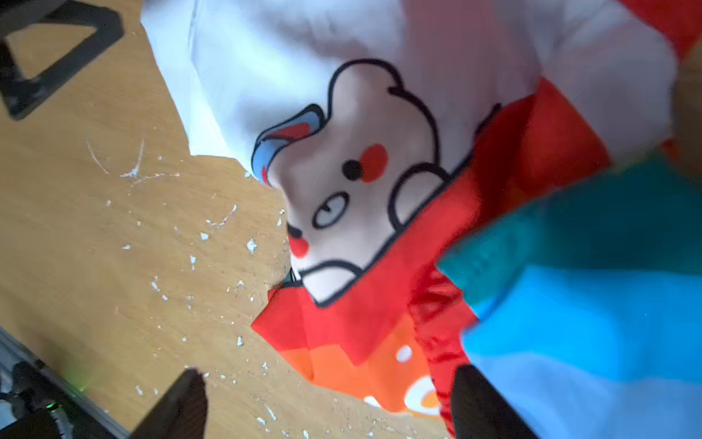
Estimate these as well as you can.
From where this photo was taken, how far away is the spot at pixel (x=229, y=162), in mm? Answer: Depth: 302 mm.
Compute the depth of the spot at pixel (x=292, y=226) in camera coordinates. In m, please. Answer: 0.146 m.
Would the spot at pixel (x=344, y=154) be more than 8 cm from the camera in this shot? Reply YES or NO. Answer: YES
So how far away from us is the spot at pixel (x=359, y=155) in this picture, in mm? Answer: Looks like 146 mm.
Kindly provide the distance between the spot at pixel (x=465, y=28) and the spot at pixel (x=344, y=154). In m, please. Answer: Around 0.079 m, point to point.
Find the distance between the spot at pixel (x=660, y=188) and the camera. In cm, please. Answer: Close to 13.4 cm.
